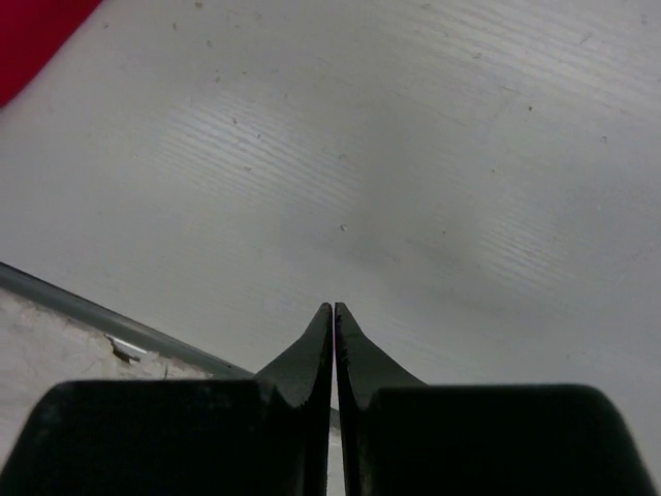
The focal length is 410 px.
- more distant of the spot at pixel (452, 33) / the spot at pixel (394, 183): The spot at pixel (394, 183).
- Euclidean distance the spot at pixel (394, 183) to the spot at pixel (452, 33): 2.6 inches.
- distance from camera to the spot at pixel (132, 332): 10.3 inches.
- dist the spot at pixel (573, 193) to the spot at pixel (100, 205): 9.7 inches.
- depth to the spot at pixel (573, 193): 7.1 inches.
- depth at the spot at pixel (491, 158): 7.2 inches.
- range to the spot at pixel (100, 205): 9.1 inches.
